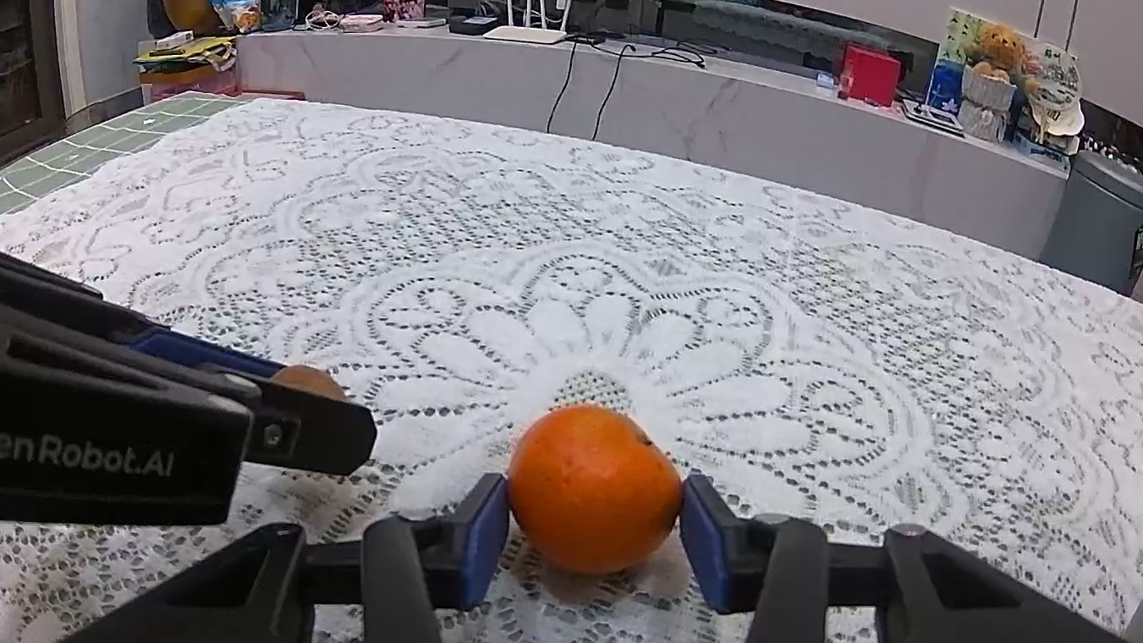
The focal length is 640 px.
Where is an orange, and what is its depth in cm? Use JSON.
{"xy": [596, 499], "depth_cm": 13.3}
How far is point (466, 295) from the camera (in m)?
0.274
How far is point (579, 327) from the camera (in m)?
0.260
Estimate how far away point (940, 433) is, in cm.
22.5
